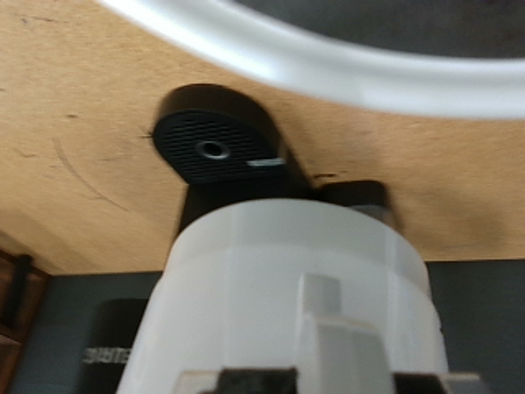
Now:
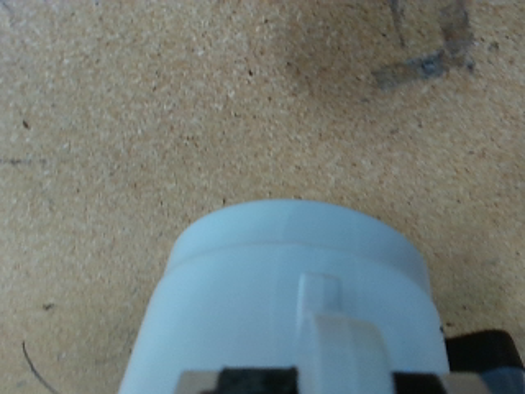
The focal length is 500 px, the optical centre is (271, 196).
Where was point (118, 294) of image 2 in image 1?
[117, 115]
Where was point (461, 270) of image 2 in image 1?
[346, 133]
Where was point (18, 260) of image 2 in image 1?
[52, 82]
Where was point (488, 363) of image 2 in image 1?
[361, 199]
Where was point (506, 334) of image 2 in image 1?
[382, 183]
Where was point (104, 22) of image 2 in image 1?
out of view
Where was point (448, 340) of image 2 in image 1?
[342, 181]
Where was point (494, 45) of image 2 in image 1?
out of view
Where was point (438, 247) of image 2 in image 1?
[329, 115]
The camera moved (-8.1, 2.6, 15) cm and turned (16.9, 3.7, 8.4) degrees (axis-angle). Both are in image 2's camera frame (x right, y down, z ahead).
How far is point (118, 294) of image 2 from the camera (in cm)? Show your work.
Same point in image 1: (117, 115)
Lens distortion: small
With the camera's turn undone = (117, 115) rotated by (-16.9, -3.7, -8.4) degrees = (81, 289)
Shift in x = 81 - 118 = -37 px
Pixels from centre = 81 - 271 = -190 px
Depth = (focal length * move right - pixels from centre * move ahead) / shift = (500 * (-8.1) - (-190) * 15) / (-37) = (-4050 - (-2850)) / (-37) = -1200 / (-37) = 32.4 cm
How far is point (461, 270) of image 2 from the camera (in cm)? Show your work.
Same point in image 1: (346, 133)
Lens distortion: small
With the camera's turn undone = (346, 133) rotated by (-16.9, -3.7, -8.4) degrees = (314, 273)
Shift in x = 314 - 461 = -147 px
Pixels from centre = 314 - 271 = 43 px
Depth = (focal length * move right - pixels from centre * move ahead) / shift = (500 * (-8.1) - 43 * 15) / (-147) = (-4050 - 645) / (-147) = -4695 / (-147) = 31.9 cm
